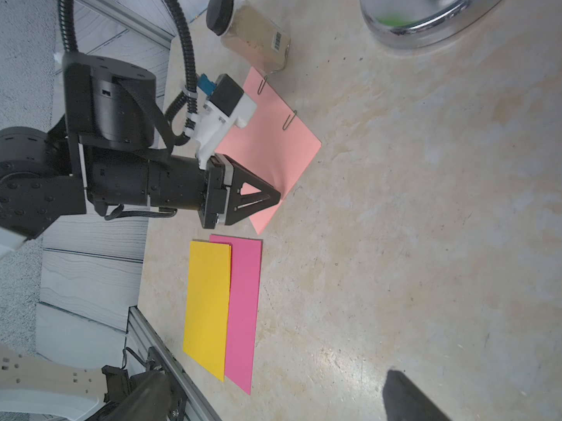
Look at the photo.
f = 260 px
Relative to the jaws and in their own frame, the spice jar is 3.7 centimetres left, 14.3 centimetres up and 31.5 centimetres forward.
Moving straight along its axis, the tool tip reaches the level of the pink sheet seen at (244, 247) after 28.0 centimetres.
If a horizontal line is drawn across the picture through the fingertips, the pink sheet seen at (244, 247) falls above it.
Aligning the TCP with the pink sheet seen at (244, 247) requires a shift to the left.
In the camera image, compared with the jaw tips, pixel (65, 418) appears lower.
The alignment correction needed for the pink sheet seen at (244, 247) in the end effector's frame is 5.3 centimetres left and 11.3 centimetres down.
